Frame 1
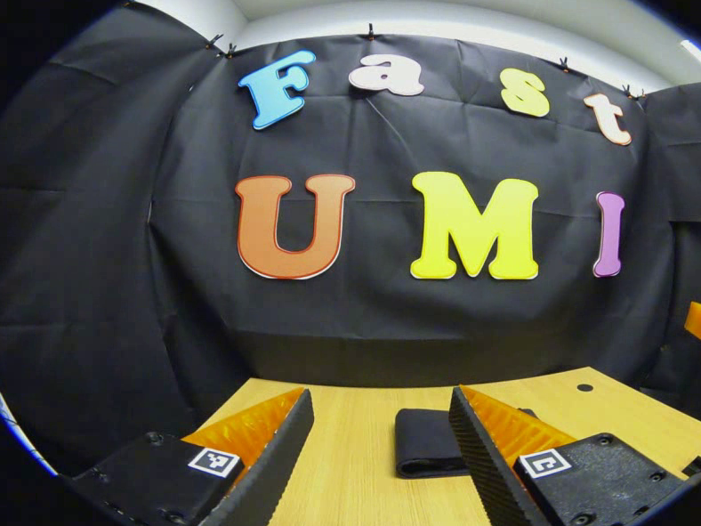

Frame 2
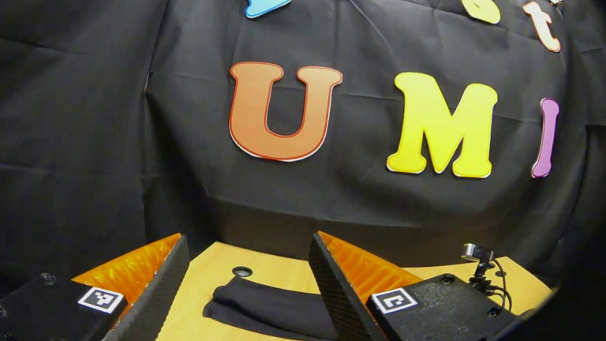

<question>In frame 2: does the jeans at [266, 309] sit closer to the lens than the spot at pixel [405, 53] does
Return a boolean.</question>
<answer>True</answer>
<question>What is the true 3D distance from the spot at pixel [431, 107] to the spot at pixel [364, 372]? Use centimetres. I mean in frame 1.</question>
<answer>Roughly 81.8 centimeters</answer>
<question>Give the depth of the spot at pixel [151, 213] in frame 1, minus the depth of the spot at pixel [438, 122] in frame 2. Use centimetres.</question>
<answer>10.1 centimeters</answer>
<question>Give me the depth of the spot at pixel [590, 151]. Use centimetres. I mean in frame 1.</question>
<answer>Roughly 59.7 centimeters</answer>
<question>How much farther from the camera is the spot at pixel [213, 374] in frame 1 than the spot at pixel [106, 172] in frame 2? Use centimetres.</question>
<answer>13.1 centimeters</answer>
